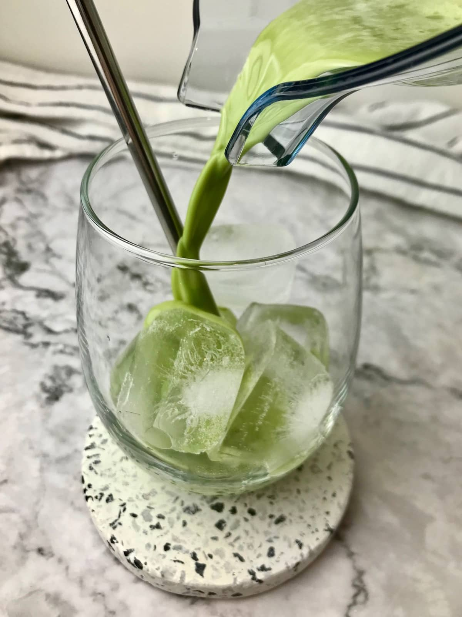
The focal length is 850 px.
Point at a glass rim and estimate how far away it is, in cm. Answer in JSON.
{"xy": [201, 262], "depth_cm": 23.0}
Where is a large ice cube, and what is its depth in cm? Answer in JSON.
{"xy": [180, 379], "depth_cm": 25.6}
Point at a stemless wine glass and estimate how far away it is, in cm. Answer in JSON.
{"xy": [261, 324], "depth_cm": 29.4}
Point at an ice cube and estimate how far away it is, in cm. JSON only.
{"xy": [279, 406], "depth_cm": 26.9}
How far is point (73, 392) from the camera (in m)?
0.35
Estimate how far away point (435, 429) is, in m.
0.33
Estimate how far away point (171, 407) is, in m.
0.26
